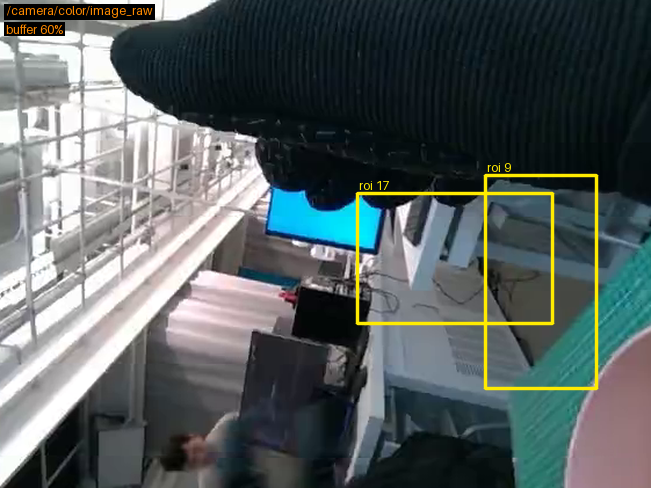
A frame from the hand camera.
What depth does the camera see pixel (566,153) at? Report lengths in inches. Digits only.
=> 2.5
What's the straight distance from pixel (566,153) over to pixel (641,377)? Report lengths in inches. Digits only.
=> 8.7
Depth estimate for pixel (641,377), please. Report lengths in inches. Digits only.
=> 9.0
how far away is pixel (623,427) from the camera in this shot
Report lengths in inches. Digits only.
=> 9.4
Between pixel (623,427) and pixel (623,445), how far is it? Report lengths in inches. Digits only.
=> 0.4
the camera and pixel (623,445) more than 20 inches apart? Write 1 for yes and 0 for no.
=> 0
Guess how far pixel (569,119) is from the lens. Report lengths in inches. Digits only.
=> 2.4
